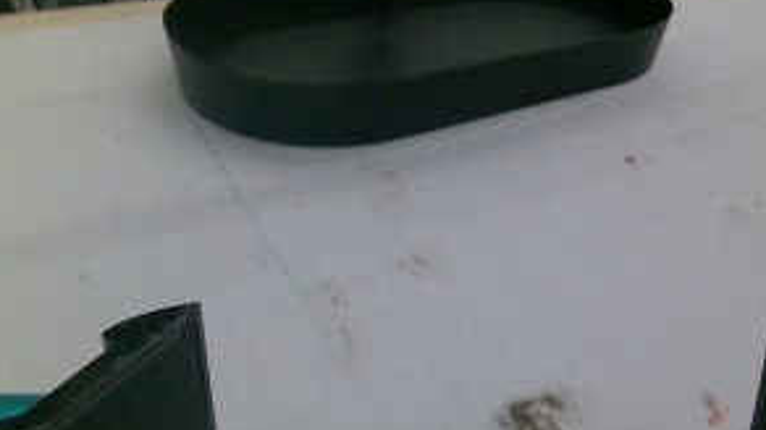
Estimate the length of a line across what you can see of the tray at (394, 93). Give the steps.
True span ≈ 25.5 cm
Opposite edges: (174, 64), (651, 64)
Apparent span = 651 - 174 = 477 px
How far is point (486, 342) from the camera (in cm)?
18.5
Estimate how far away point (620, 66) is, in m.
0.31
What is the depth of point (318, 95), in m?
0.24
